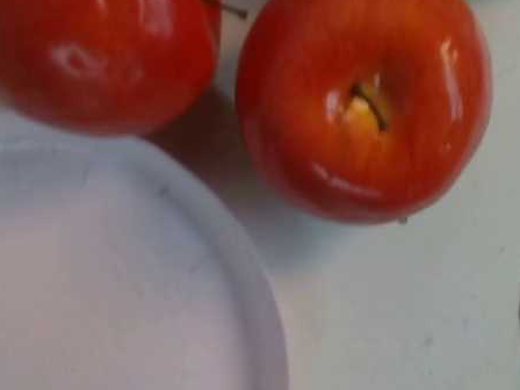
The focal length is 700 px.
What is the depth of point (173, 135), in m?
0.261
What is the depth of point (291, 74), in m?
0.195
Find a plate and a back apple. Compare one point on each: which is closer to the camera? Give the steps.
Plate: pixel (113, 280), depth ≈ 26.1 cm
Back apple: pixel (362, 86), depth ≈ 19.7 cm
Comparison: 19.7 < 26.1
Closer to the camera: back apple
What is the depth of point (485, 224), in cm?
26.8
